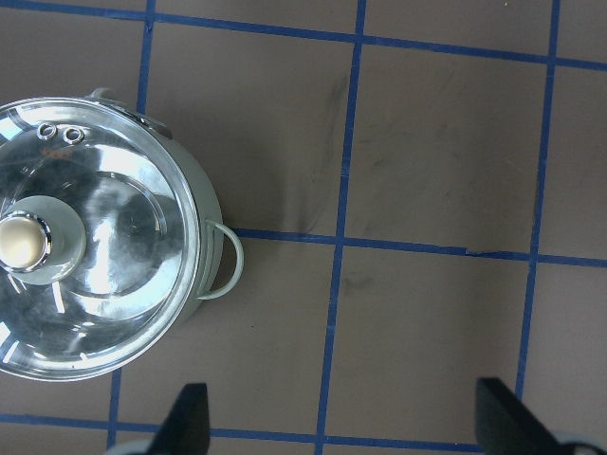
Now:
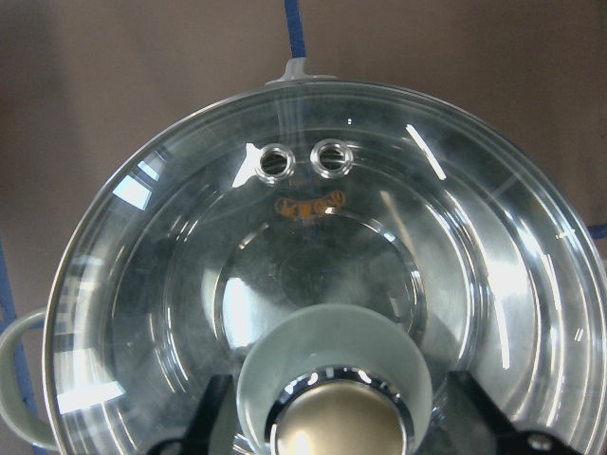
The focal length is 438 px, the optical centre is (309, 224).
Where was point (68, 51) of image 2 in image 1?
[3, 47]
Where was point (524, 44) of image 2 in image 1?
[279, 113]
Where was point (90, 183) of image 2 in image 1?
out of view
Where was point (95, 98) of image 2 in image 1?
[12, 78]
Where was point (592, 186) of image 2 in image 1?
[303, 207]
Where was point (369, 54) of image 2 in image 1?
[185, 95]
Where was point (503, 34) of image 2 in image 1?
[268, 104]
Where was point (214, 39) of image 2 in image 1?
[94, 62]
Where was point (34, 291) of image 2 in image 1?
out of view
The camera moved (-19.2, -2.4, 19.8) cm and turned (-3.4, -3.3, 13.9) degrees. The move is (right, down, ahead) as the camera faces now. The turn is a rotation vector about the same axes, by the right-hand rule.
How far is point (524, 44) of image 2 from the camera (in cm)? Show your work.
Match in image 1: (279, 113)
Lens distortion: small
Without the rotation = (279, 113) rotated by (3.4, 3.3, -13.9) degrees = (275, 93)
Shift in x = 275 - 524 = -249 px
Pixels from centre = 275 - 309 = -34 px
Depth = (focal length * move right - pixels from centre * move ahead) / shift = (438 * (-19.2) - (-34) * 19.8) / (-249) = (-8409.6 - (-673.2)) / (-249) = -7736.4 / (-249) = 31.1 cm
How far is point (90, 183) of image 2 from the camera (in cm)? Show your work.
Match in image 1: out of view, so can't triangulate
Depth ≈ 31.3 cm
